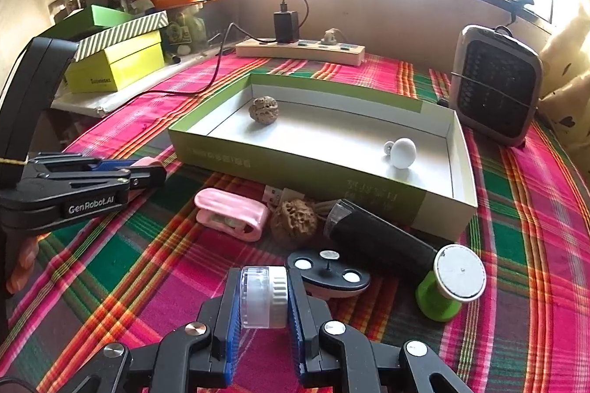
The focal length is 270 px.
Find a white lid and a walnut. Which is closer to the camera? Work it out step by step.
White lid: at (263, 285), depth ≈ 10.0 cm
Walnut: at (293, 222), depth ≈ 15.2 cm
Depths: 10.0 < 15.2
Answer: white lid
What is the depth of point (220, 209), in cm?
16.2
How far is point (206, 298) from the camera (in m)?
0.147
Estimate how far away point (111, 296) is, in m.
0.150
